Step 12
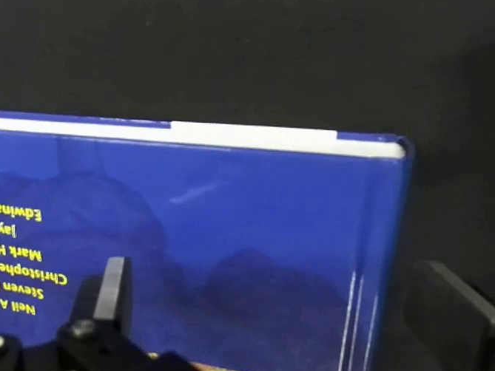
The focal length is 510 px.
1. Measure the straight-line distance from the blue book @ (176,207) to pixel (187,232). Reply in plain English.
It comes to 1.0 centimeters.
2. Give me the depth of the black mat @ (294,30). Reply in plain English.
It's 17.4 centimeters away.
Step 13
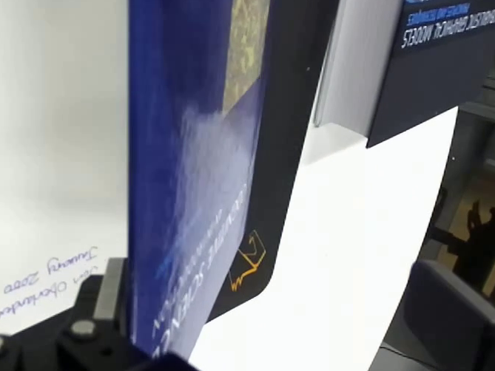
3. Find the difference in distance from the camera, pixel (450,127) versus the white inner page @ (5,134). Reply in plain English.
About 49.4 centimeters further away.
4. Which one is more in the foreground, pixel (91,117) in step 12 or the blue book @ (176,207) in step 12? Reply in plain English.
The blue book @ (176,207) in step 12 sits closer.
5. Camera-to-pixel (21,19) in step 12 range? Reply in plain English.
The camera is 19.2 centimeters from pixel (21,19) in step 12.
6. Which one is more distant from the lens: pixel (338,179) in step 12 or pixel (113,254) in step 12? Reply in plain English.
Pixel (113,254) in step 12, I'd say.
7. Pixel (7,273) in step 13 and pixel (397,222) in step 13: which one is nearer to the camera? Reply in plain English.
It's pixel (7,273) in step 13.
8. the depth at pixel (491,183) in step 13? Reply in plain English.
Somewhere near 365.7 centimeters.
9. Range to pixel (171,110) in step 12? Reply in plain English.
Somewhere near 19.2 centimeters.
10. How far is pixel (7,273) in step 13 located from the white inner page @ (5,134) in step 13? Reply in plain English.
Best guess: 5.8 centimeters.
